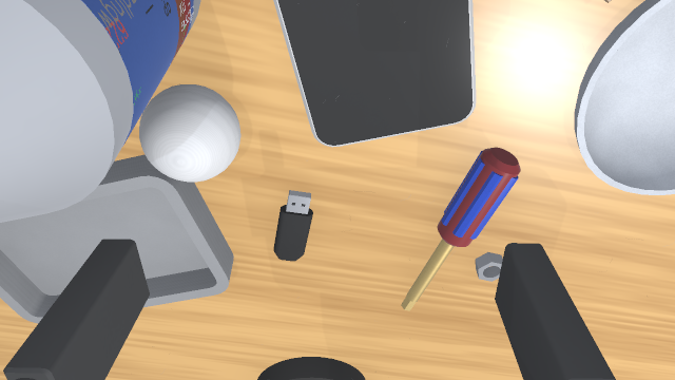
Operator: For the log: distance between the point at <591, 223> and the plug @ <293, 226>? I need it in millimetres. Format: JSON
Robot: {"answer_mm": 173}
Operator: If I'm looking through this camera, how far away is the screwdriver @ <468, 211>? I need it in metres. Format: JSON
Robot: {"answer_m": 0.247}
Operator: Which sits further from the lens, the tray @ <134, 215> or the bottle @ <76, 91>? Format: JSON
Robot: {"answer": "tray"}
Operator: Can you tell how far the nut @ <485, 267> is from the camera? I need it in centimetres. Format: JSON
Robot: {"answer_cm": 29.2}
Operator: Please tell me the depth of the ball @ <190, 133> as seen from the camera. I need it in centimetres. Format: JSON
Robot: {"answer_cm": 19.3}
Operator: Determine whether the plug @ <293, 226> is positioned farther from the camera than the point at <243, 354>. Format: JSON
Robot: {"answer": false}
